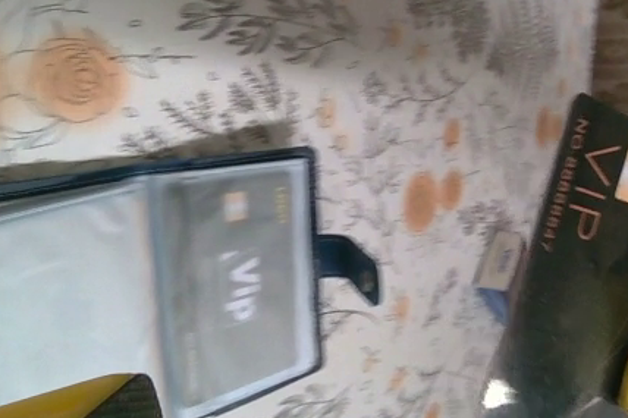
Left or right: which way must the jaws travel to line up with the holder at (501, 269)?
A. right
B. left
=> A. right
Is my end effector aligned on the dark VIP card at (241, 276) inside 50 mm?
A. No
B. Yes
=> A. No
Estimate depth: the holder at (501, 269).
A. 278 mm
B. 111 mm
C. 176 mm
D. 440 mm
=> D. 440 mm
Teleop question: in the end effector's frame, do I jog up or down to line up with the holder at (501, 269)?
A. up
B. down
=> B. down
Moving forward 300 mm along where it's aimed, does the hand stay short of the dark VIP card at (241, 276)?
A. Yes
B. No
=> B. No
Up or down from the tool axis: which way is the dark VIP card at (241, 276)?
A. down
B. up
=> A. down
